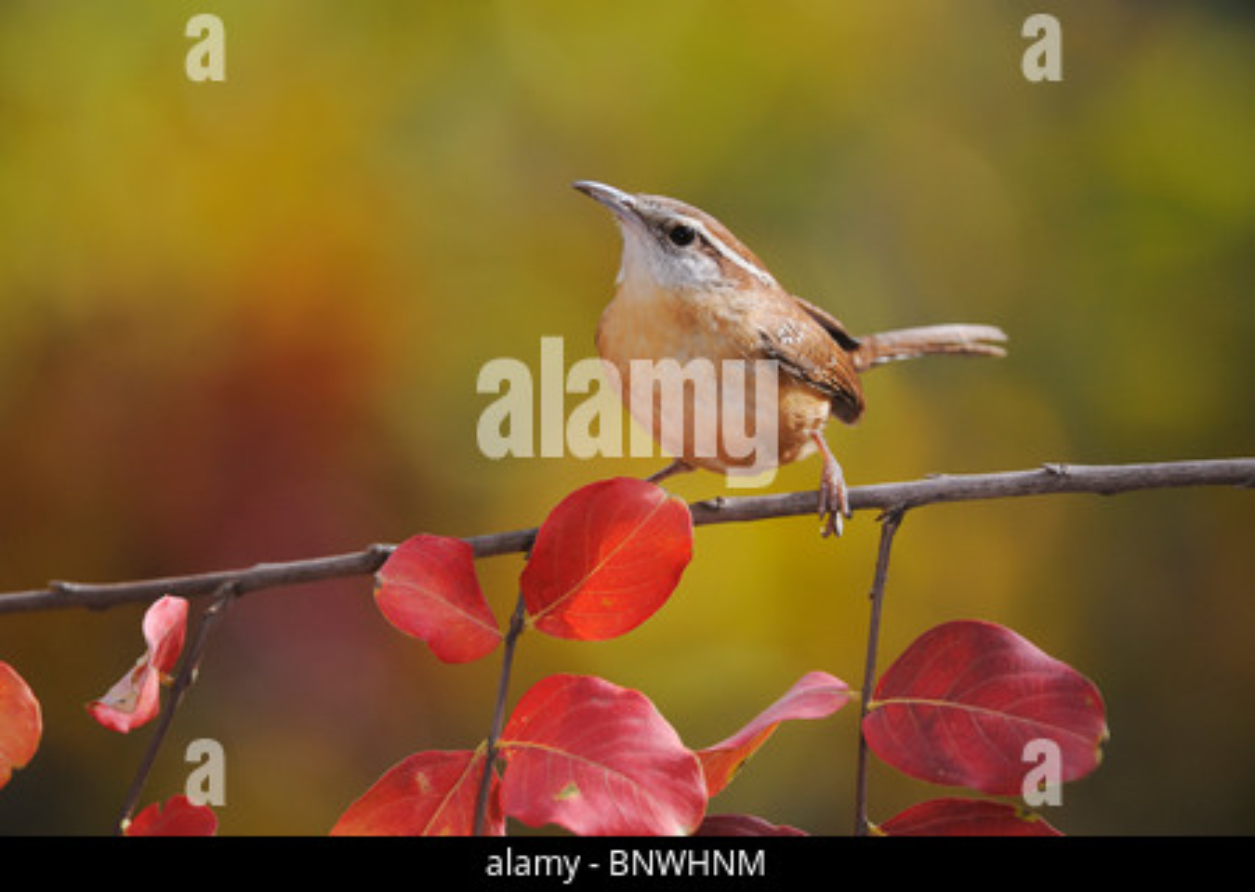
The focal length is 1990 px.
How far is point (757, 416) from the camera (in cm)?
63.0
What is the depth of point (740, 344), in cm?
64.4
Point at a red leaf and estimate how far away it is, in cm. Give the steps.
Location: (983, 709)
Edges: (871, 703), (1103, 717)
Size in pixels = sqrt((1103 - 871)^2 + (717 - 703)^2) = 232 px
True size: about 5.2 cm
Distance from the camera = focal length * true size / size in pixels = 1990 * 5.2 / 232 = 44.6 cm
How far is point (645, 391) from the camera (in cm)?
62.3
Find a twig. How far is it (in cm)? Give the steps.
Location: (871, 662)
Edges: (854, 834), (891, 511)
Size in pixels = sqrt((891 - 854)^2 + (834 - 511)^2) = 325 px
True size: about 8.1 cm
Distance from the camera = focal length * true size / size in pixels = 1990 * 8.1 / 325 = 49.6 cm
